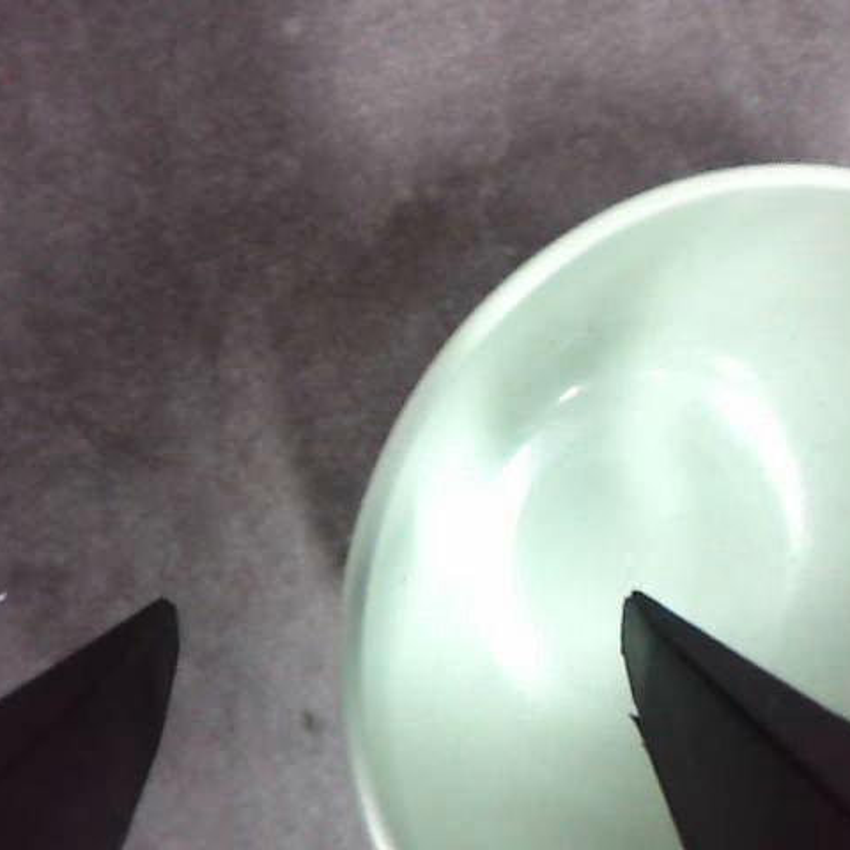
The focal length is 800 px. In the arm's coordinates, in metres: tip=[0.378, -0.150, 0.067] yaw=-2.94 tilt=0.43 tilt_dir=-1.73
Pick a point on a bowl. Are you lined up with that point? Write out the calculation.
Bowl: at (695, 411)
Where the gripper would land: (406, 616)
Offset right in the picture ≈ 0.065 m
Offset up in the picture ≈ 0.035 m
Picture right, in the arm's axes = (cos(yaw), sin(yaw)) = (cos(-2.94), sin(-2.94)) = (-0.980, -0.200)
Picture up, in the arm's axes = (-sin(yaw), cos(yaw)) = (0.200, -0.980)
Move = offset right · picture right + offset up · picture up = 0.065 · (-0.980, -0.200) + 0.035 · (0.200, -0.980) = (-0.057, -0.047) m
Target = tip + move = (0.378, -0.150) + (-0.057, -0.047) = (0.321, -0.197) m
Length of the move = √((-0.057)² + (-0.047)²) = 0.074 m
Lined up (within 0.02 m)? 0.074 ≥ 0.02, so no
